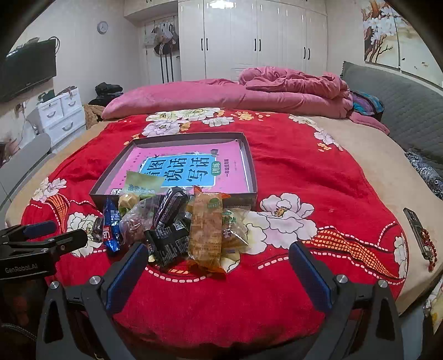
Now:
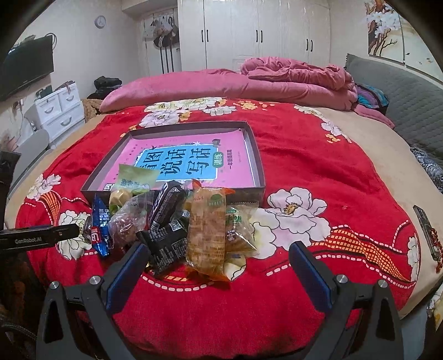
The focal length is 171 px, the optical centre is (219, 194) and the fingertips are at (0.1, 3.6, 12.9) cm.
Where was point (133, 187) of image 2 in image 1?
[140, 192]
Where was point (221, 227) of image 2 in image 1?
[218, 226]
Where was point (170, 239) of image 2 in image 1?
[174, 237]
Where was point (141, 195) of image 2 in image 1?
[149, 199]
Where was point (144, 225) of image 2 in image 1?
[150, 225]
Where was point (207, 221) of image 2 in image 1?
[206, 221]
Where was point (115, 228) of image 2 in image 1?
[125, 227]
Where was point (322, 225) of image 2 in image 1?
[309, 226]
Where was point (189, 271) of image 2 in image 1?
[190, 264]
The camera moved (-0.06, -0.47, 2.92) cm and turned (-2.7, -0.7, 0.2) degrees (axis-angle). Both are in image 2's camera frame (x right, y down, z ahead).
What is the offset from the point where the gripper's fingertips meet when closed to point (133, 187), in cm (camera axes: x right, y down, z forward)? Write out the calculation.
In image 1: (140, 192)
Lens distortion: small
Corrected for the turn = (140, 192) rotated by (2.7, 0.7, -0.2) degrees = (142, 184)
Shift in x = 142 − 133 = 9 px, too small to triangulate
Estimated depth ≈ 21.5 cm
Right of the camera ≈ -11.9 cm
Down from the camera ≈ -0.9 cm
Offset = (right, down, depth) − fingertips = (-11.9, -0.9, 21.5) − (0.1, 3.6, 12.9) = (-12.0, -4.5, 8.6) cm
Between the fingers? no
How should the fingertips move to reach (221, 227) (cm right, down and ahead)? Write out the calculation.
In image 1: (218, 226)
Lens distortion: small
Corrected for the turn = (218, 226) rotated by (2.7, 0.7, -0.2) degrees = (220, 218)
Shift in y = 218 − 227 = -9 px, too small to triangulate
Estimated depth ≈ 15.3 cm
Right of the camera = (x − centre x) × depth / focal length = (221 − 219) × 15.3 / 171 = 0.2 cm
Down from the camera = (y − centre y) × depth / focal length = (227 − 194) × 15.3 / 171 = 3.0 cm
Offset = (right, down, depth) − fingertips = (0.2, 3.0, 15.3) − (0.1, 3.6, 12.9) = (0.1, -0.6, 2.4) cm
Between the fingers? no
